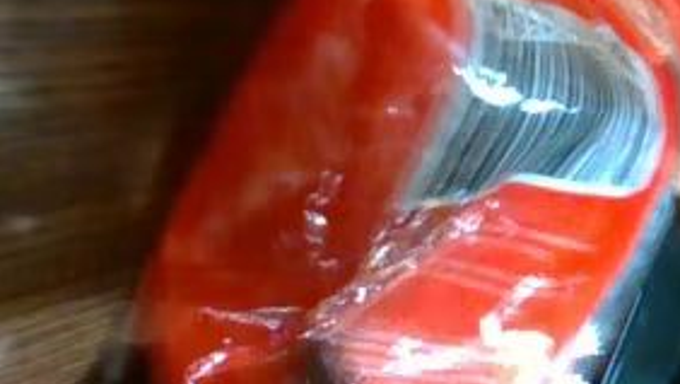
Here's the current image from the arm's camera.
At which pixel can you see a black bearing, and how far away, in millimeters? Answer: can't see any black bearing
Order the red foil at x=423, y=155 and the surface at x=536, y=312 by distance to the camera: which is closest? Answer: the red foil at x=423, y=155
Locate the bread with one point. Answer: not in the image
